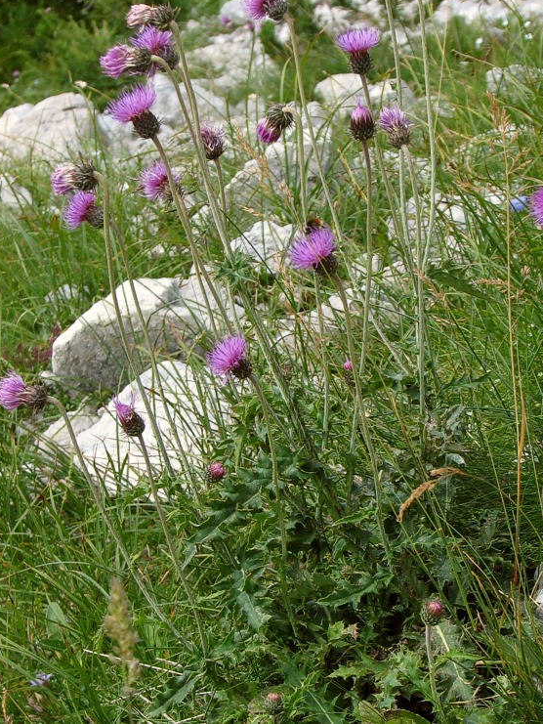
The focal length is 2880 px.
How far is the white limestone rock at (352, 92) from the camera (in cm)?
301.6
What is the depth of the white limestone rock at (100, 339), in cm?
216.4
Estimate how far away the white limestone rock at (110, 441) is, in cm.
201.8
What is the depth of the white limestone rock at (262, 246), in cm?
223.1
